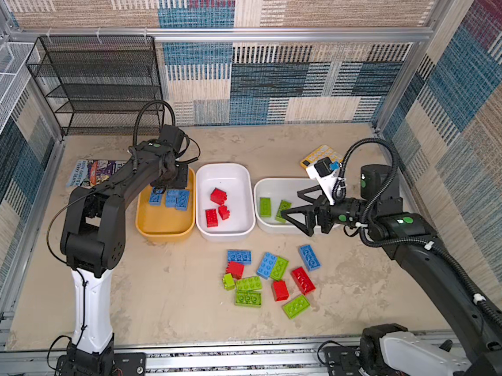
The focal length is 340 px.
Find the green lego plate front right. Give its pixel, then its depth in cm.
(297, 306), 83.0 cm
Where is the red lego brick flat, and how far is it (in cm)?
(212, 215), 97.9 cm
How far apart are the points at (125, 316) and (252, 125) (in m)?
0.787
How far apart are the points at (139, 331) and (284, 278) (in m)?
0.385
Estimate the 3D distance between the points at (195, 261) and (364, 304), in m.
0.439
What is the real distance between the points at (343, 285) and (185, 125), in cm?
74.5
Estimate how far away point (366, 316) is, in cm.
82.2
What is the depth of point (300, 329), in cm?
80.2
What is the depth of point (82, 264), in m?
0.579
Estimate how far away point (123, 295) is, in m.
0.852
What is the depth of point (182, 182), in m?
0.907
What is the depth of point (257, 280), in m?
0.875
